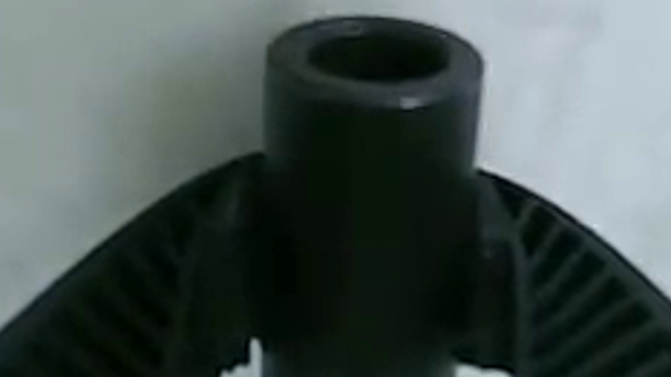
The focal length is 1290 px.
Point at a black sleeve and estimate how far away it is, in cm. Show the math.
Pixel: (367, 240)
Edge pixels: (249, 234), (479, 234)
Size in the image = 479 − 249 = 230 px
Physical size ≈ 2.1 cm
Depth = focal length × physical size / size in the image = 1290 × 2.1 / 230 = 11.8 cm
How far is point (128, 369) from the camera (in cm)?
9.9
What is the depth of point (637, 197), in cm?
13.4
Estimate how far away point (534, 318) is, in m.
0.105
